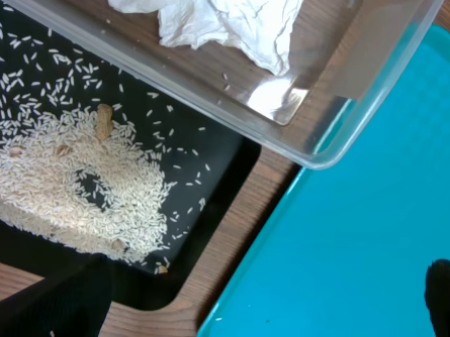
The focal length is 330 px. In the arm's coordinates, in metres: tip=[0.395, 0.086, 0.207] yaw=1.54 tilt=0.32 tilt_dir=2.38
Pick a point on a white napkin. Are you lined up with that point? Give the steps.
White napkin: at (235, 9)
Spot straight below the gripper: (219, 144)
Error right in the picture: about 0.014 m
Error up in the picture: about 0.112 m
Picture right, in the arm's axes = (cos(yaw), sin(yaw)) = (cos(1.54), sin(1.54)) = (0.031, 1.000)
Picture up, in the arm's axes = (-sin(yaw), cos(yaw)) = (-1.000, 0.031)
Move = error right * picture right + error up * picture up = 0.014 * (0.031, 1.000) + 0.112 * (-1.000, 0.031) = (-0.112, 0.017) m
New position = tip + move = (0.395, 0.086) + (-0.112, 0.017) = (0.283, 0.103) m
Length of the move = sqrt((-0.112)^2 + 0.017^2) = 0.113 m
Lined up (within 0.02 m)? 0.113 >= 0.02, so no
